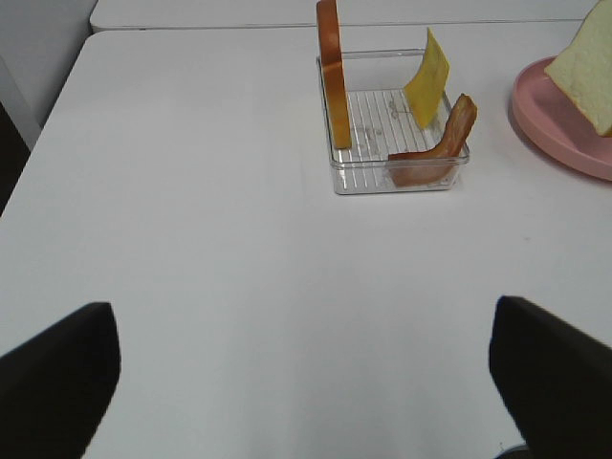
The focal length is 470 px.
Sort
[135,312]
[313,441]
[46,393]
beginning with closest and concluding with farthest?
[46,393], [313,441], [135,312]

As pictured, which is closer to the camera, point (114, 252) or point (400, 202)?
point (114, 252)

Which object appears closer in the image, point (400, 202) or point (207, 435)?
point (207, 435)

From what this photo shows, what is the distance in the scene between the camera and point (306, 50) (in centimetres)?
65.8

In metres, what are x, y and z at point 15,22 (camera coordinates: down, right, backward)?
(-0.211, -0.327, -0.539)

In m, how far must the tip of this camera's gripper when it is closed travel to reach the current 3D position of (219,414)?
0.258

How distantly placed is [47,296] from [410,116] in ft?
1.386

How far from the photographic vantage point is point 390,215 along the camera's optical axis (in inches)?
18.31

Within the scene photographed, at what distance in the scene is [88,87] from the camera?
0.602m

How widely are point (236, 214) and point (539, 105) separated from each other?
15.04 inches

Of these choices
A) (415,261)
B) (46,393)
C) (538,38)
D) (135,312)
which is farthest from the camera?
(538,38)

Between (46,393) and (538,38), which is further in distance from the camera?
(538,38)

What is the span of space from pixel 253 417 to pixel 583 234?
341 millimetres

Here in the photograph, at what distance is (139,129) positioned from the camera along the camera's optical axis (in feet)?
1.804

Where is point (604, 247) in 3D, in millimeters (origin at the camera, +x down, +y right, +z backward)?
(36, 277, -439)

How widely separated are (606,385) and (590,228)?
435 millimetres

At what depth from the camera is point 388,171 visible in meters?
0.466

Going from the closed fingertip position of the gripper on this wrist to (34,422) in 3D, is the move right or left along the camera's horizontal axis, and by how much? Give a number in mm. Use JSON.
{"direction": "left", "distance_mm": 48}

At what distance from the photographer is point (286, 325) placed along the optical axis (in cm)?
38.8

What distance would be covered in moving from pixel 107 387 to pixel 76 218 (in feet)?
1.285

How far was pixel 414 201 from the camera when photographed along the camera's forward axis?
1.565 feet

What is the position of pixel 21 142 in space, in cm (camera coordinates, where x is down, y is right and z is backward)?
(-8.2, -35.2, -59.3)

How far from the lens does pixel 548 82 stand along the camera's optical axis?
23.14 inches

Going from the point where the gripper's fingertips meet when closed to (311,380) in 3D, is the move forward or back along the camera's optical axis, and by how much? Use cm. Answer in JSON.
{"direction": "forward", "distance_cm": 23.8}

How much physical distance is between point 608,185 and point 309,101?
1.110 ft

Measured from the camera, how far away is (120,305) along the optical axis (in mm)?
401

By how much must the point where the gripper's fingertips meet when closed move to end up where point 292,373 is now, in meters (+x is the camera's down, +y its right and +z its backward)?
(0.094, -0.009, -0.241)
